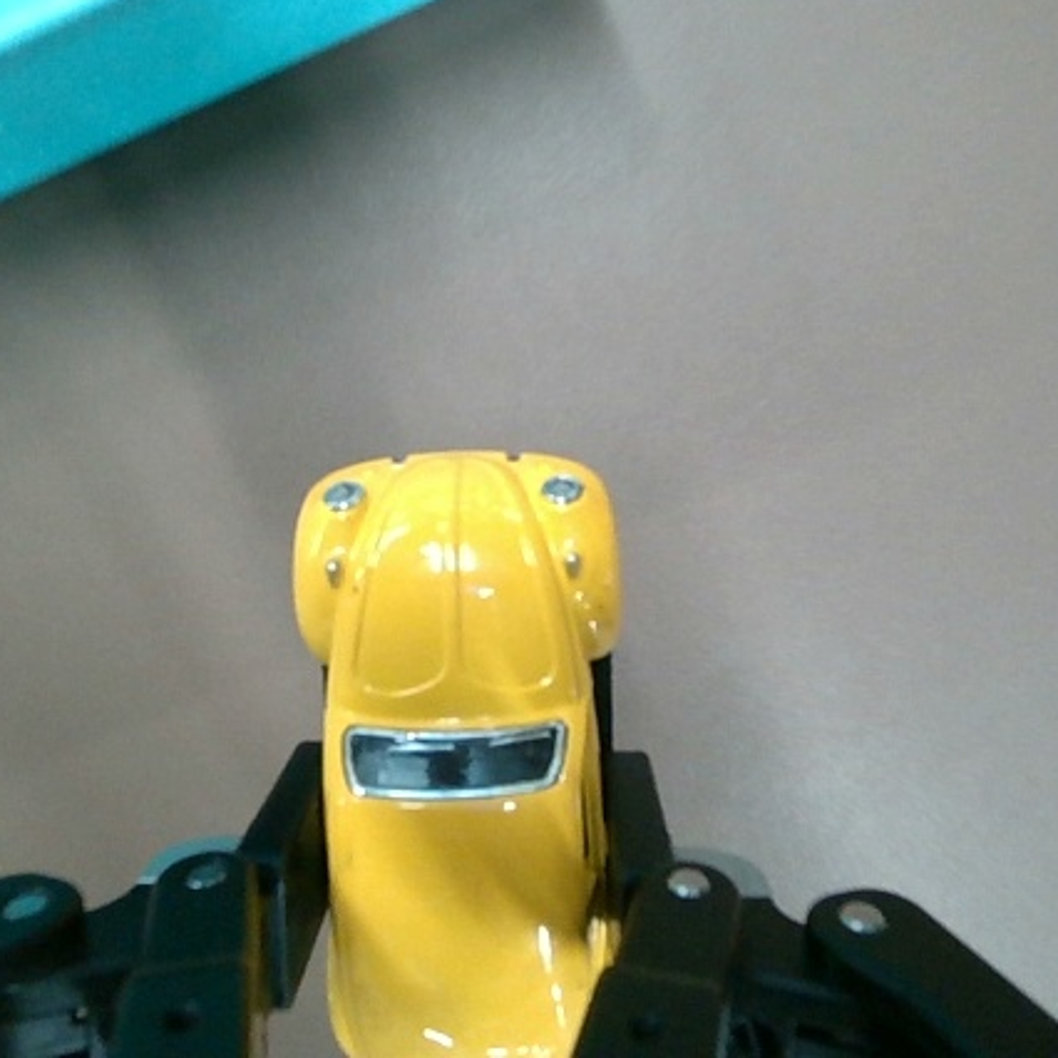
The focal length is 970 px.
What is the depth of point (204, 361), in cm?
28.3
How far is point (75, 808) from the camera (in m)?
0.31
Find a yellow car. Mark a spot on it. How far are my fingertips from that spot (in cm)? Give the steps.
Where the fingertips would meet: at (471, 836), depth ≈ 16.4 cm
Yellow car: at (455, 574), depth ≈ 13.2 cm
Forward = object depth - fingertip depth = 13.2 - 16.4 = -3.2 cm
Right of the fingertips ≈ 0.0 cm
Down from the fingertips ≈ -4.8 cm
Total distance = √(forward² + right² + down²) = √((-3.2)² + 0.0² + (-4.8)²) = 5.8 cm
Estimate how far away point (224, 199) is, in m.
0.28
